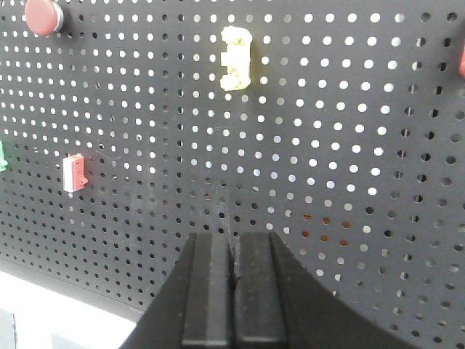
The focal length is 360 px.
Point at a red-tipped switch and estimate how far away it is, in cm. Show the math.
Pixel: (44, 14)
Endpoints: (25, 18), (63, 18)
Apparent size = 63 − 25 = 38 px
Physical size ≈ 3.7 cm
Distance = focal length × physical size / apparent size = 360 × 3.7 / 38 = 35.1 cm
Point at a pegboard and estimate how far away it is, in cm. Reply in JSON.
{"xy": [336, 155], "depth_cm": 28.8}
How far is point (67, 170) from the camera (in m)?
0.382
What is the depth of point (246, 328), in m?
0.072
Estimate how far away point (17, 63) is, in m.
0.406
